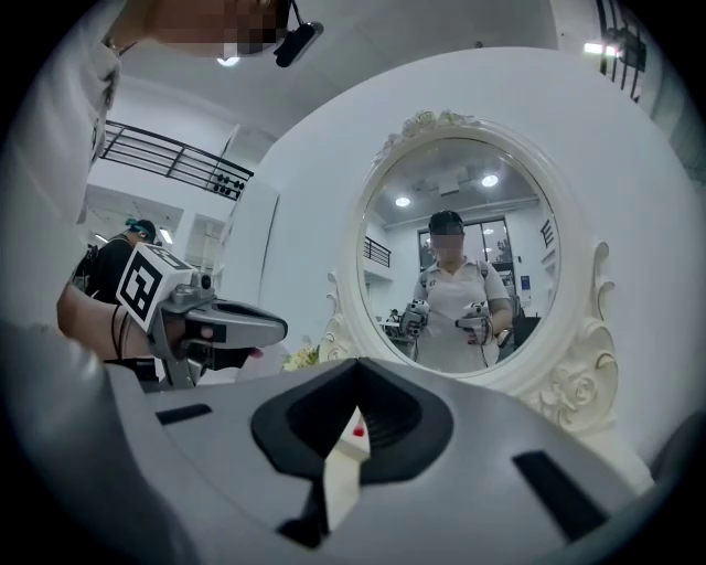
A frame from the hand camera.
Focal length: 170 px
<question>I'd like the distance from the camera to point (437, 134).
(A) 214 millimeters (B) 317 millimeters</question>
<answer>B</answer>
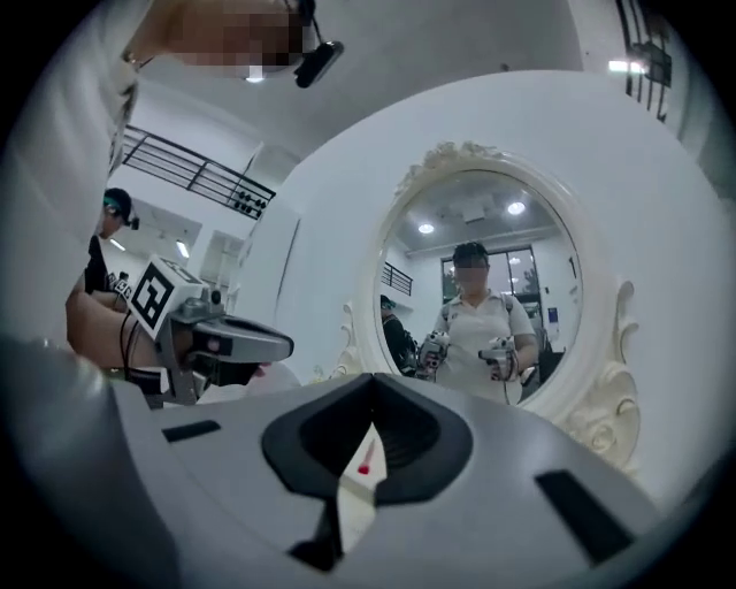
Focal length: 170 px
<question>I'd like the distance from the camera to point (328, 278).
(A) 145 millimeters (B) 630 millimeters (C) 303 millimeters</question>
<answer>B</answer>
